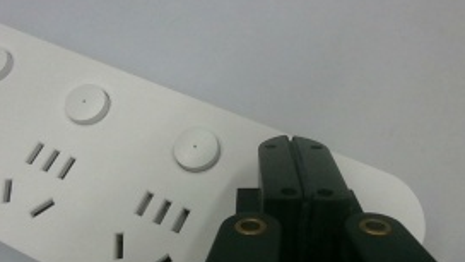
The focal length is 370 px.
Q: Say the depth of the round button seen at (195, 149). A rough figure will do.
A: 12 centimetres.
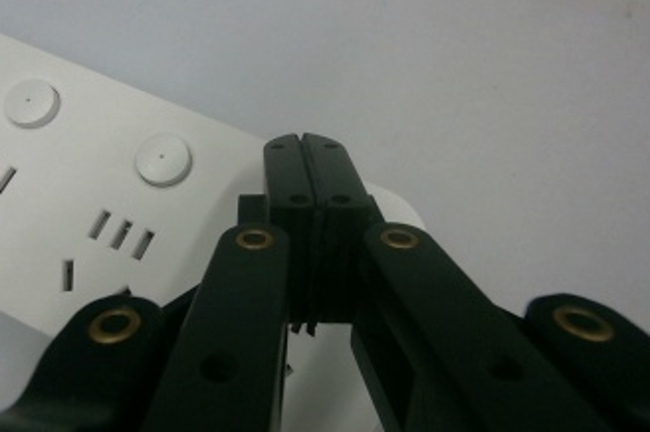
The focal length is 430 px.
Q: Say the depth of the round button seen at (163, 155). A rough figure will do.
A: 12 centimetres.
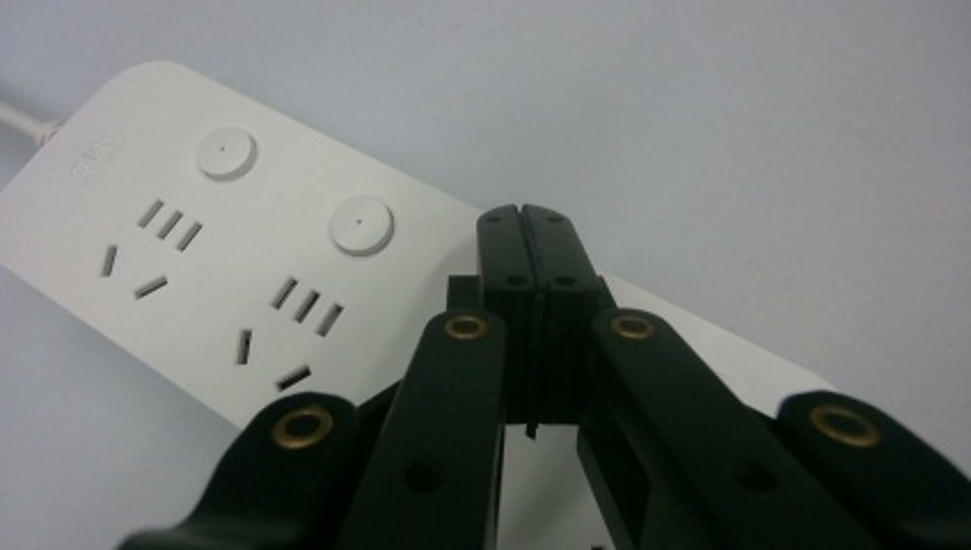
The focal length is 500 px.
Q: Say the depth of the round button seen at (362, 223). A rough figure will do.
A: 12 centimetres.
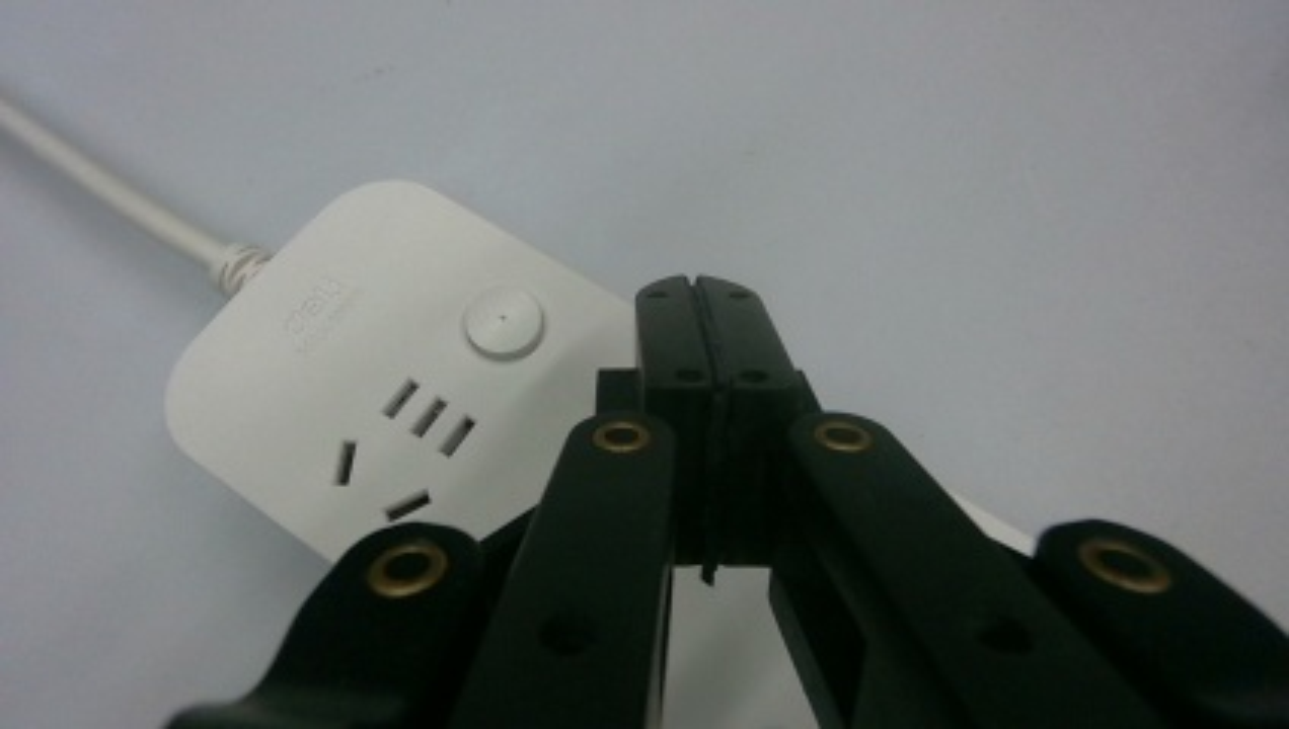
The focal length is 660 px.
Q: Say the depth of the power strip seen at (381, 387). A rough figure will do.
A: 12 centimetres.
